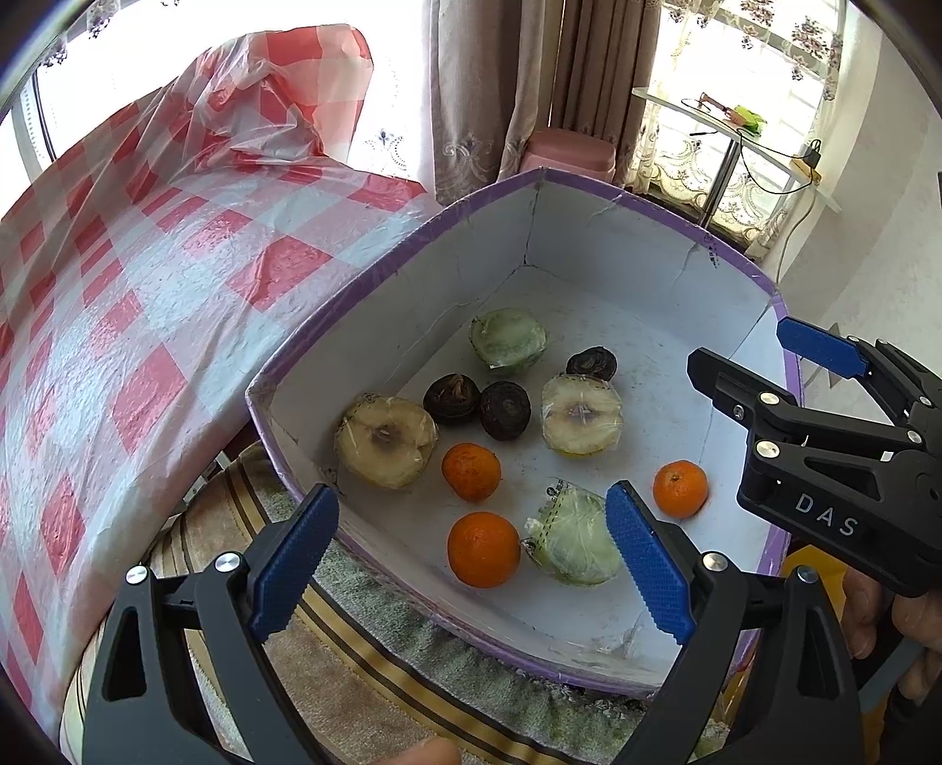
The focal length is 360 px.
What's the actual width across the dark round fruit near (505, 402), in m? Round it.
Around 0.04 m across.

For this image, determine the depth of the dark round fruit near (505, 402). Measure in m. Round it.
Estimated at 0.25 m.

